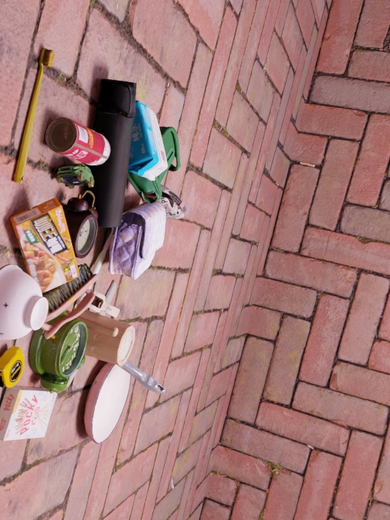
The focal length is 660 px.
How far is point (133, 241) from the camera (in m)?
1.267
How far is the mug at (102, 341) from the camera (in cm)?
122.8
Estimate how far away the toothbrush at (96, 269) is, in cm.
125.0
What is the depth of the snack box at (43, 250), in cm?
100.0
